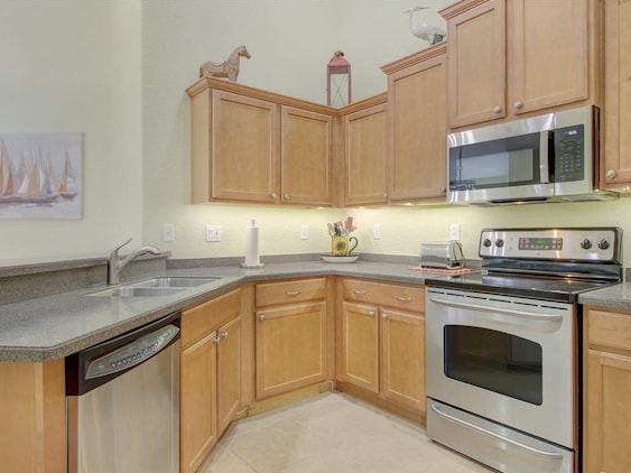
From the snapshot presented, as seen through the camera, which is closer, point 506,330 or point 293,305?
point 506,330

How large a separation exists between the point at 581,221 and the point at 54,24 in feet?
12.0

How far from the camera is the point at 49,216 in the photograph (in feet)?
8.94

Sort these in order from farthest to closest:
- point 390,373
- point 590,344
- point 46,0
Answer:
point 46,0 > point 390,373 > point 590,344

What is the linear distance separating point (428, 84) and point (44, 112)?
2.66m

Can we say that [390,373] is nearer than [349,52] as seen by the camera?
Yes

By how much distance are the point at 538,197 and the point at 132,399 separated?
200 centimetres

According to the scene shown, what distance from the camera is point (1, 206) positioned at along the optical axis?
9.01 feet

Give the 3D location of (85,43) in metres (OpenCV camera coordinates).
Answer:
(-1.63, -1.37, 2.79)

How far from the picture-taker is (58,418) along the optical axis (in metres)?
1.02

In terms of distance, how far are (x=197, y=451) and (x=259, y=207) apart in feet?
5.82

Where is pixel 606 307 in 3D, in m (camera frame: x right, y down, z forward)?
(1.13, 0.28, 1.51)

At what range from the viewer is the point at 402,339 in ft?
7.52

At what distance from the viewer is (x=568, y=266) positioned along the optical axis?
6.77 feet

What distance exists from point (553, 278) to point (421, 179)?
930 mm

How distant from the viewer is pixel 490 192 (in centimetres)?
213

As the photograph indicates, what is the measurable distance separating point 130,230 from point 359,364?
1.77m

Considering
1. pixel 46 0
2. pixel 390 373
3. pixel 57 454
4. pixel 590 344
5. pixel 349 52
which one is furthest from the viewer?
pixel 349 52

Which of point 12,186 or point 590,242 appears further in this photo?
point 12,186

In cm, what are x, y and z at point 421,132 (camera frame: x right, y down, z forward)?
(68, -66, 250)

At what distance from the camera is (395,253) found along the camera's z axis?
122 inches

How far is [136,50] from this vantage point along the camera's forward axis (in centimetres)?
270

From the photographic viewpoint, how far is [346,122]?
3097mm
